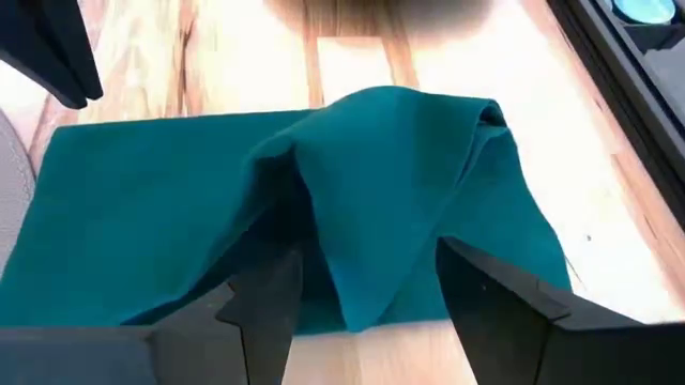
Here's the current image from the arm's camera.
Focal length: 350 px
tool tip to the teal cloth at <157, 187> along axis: 60 millimeters
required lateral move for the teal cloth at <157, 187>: Left
